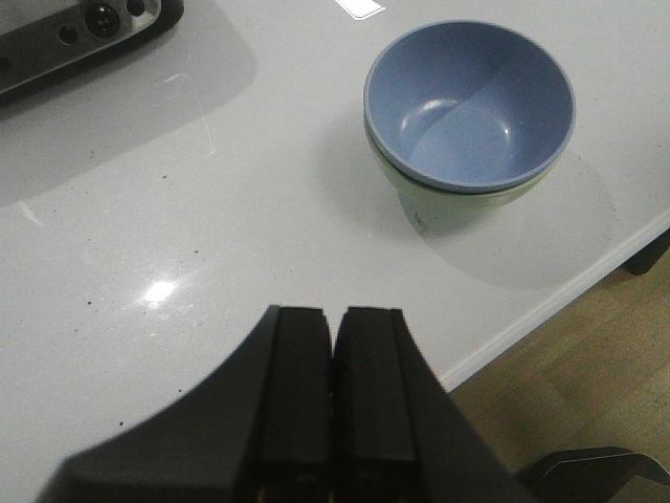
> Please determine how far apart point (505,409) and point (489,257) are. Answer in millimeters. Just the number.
821
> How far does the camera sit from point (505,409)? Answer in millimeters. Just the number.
1056
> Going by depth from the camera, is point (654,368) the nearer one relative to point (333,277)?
no
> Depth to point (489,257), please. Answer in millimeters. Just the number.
353
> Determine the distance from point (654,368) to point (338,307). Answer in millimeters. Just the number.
1020
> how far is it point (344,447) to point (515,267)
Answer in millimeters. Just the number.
299
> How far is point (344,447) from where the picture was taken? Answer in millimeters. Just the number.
75
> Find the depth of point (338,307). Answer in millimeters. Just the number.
342
